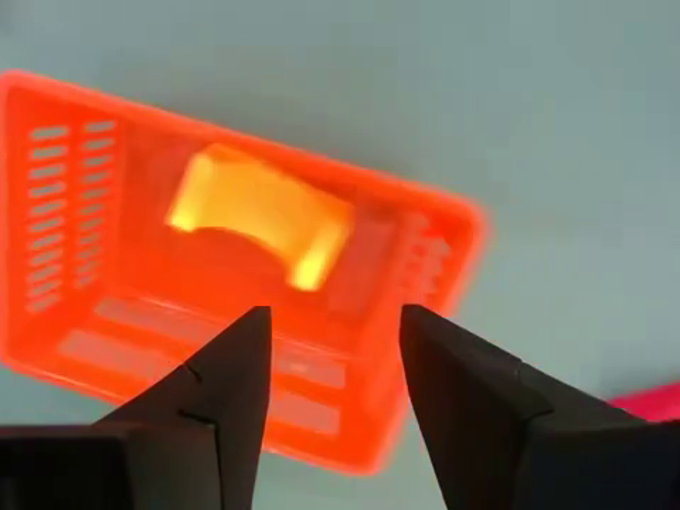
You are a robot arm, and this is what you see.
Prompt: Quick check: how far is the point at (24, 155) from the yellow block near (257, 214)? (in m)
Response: roughly 0.082 m

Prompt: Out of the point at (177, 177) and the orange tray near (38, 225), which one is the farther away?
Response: the point at (177, 177)

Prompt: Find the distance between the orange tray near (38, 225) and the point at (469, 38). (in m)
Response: roughly 0.173 m

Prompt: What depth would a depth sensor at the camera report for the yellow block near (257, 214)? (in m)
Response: roughly 0.179 m

